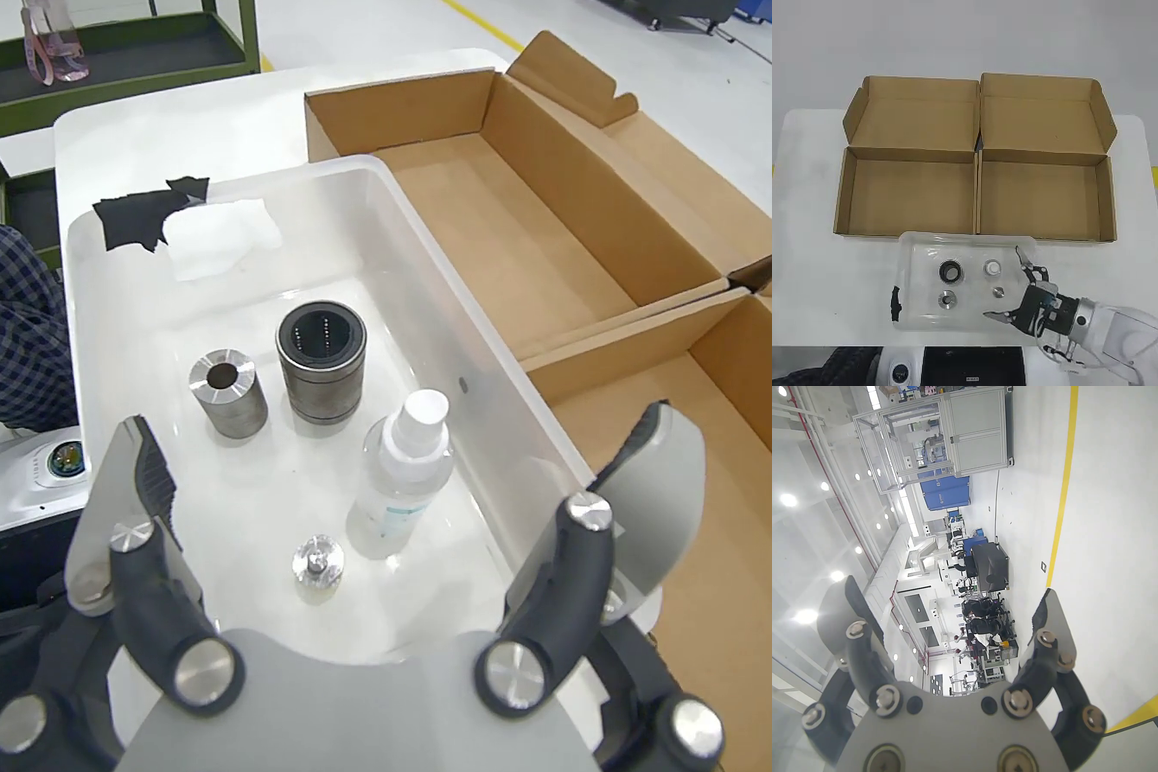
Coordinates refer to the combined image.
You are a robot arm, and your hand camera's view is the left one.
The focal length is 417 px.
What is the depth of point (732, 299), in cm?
27.0
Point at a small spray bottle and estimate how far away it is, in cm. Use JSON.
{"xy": [405, 468], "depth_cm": 15.9}
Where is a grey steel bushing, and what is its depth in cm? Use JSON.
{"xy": [228, 388], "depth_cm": 23.9}
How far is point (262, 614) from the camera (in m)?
0.230
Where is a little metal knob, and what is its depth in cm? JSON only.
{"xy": [317, 561], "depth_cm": 22.2}
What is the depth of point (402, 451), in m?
0.155
